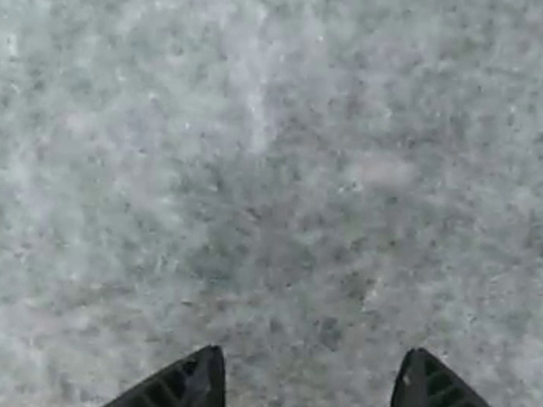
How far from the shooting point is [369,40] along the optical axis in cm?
13.3

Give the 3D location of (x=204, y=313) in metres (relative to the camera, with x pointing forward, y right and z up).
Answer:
(0.131, -0.013, -0.021)

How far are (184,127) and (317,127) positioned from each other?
25 mm

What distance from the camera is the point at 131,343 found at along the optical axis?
0.426ft

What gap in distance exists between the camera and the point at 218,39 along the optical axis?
5.17 inches

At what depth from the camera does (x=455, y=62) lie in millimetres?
134

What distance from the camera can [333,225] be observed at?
132mm

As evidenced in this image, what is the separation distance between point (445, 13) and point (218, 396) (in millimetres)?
82

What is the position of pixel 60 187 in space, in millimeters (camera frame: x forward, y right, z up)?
(130, -39, 3)

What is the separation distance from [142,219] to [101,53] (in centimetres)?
3.1

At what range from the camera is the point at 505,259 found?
0.134 metres

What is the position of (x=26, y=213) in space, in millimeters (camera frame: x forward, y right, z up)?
(129, -45, -2)

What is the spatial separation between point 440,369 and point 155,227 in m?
0.058

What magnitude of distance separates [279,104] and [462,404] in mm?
63

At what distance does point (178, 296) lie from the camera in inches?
5.14

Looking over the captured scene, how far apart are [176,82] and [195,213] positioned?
0.080 ft

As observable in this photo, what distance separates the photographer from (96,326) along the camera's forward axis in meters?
0.130

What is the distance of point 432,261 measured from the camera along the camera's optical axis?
0.133 meters
